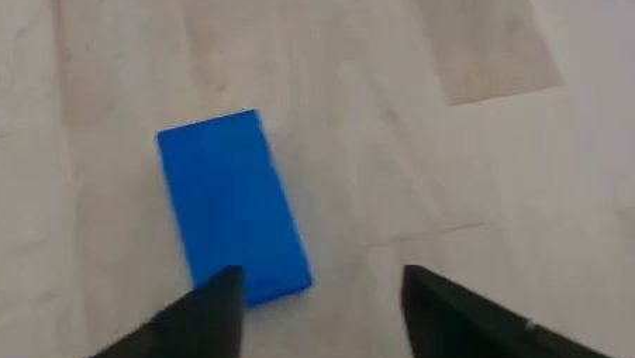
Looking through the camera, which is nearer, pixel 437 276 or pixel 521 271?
pixel 437 276

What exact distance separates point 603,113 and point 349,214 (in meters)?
0.11

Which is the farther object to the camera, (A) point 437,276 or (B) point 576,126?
(B) point 576,126

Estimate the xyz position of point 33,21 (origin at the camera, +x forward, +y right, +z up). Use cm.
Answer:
(17.3, -11.1, 6.1)

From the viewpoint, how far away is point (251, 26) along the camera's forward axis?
0.595 ft

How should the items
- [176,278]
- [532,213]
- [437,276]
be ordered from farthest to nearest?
[532,213]
[176,278]
[437,276]

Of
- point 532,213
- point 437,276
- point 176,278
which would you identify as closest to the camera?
point 437,276

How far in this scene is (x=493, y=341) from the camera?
7.0 cm

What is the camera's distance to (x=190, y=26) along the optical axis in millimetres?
179

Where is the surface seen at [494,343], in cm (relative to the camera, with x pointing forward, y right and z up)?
(7.0, 2.7, -2.5)

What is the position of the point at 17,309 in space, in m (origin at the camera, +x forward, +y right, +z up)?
(0.137, -0.096, -0.042)

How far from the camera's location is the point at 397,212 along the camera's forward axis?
0.16 m

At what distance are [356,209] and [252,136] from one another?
0.144ft

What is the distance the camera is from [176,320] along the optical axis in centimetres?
7.2

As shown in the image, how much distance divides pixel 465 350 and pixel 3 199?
15.2cm

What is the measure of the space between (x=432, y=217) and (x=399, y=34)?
7.5cm

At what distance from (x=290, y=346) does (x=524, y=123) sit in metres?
0.12

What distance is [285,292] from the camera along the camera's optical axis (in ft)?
0.44

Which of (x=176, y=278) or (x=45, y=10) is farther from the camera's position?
(x=45, y=10)

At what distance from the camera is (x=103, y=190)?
153 millimetres

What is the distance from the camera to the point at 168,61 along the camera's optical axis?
0.566 feet

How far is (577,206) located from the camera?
169 millimetres
